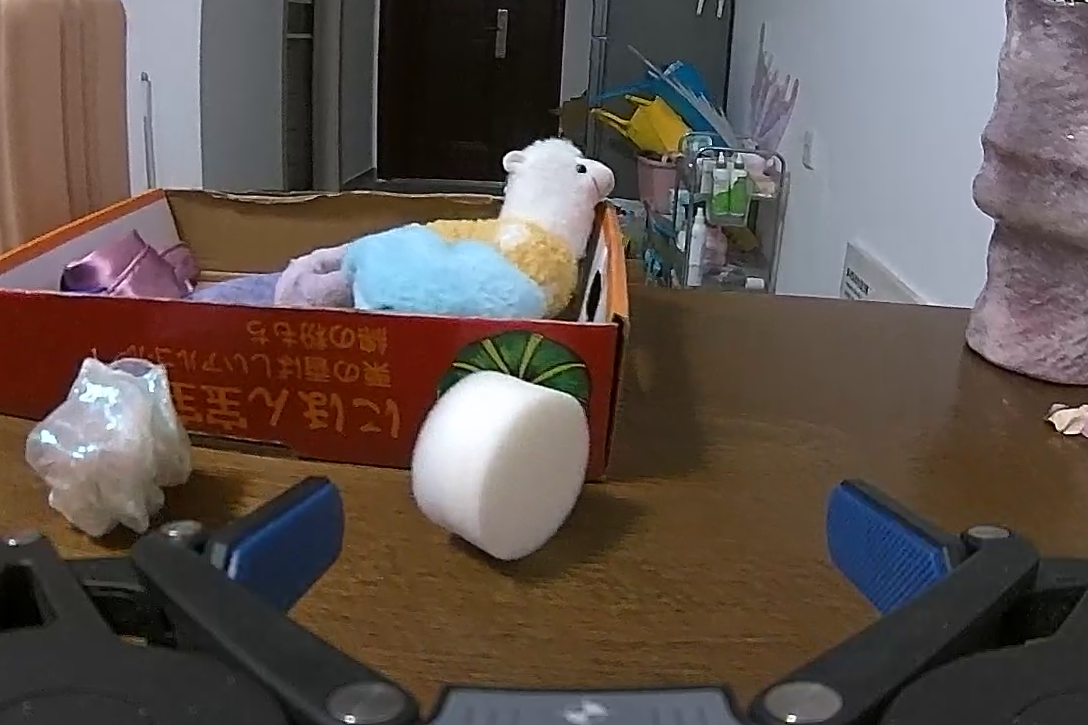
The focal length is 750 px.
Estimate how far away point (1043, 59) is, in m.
0.369
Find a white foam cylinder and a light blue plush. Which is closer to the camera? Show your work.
White foam cylinder: pixel (502, 459), depth ≈ 22.5 cm
Light blue plush: pixel (436, 278), depth ≈ 30.3 cm
Comparison: 22.5 < 30.3
Answer: white foam cylinder
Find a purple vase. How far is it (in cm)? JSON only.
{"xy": [1070, 189], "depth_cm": 37.1}
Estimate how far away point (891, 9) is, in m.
1.228
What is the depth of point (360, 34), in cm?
418.8
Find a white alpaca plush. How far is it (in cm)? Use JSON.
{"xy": [551, 189], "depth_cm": 43.5}
